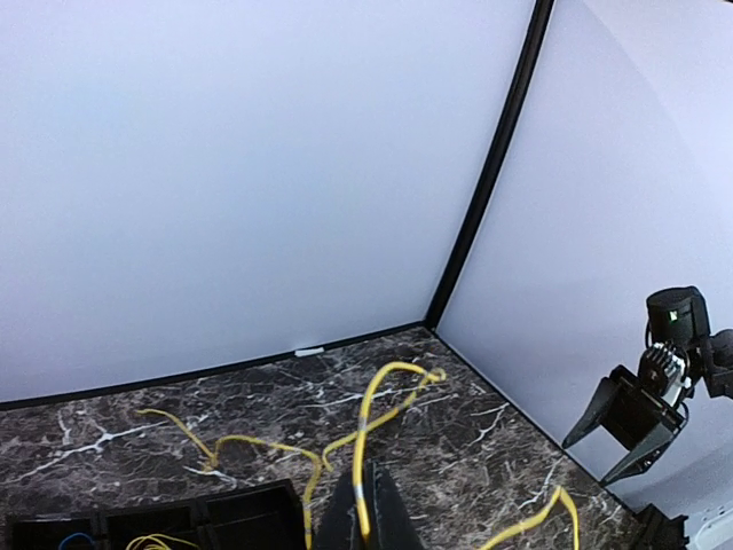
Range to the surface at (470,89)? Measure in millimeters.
about 700 millimeters
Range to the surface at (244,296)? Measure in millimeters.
about 655 millimeters
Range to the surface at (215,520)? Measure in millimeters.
about 410 millimeters
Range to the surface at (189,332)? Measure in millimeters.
about 625 millimeters
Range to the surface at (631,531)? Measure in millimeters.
about 507 millimeters
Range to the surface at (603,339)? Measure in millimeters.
about 679 millimeters
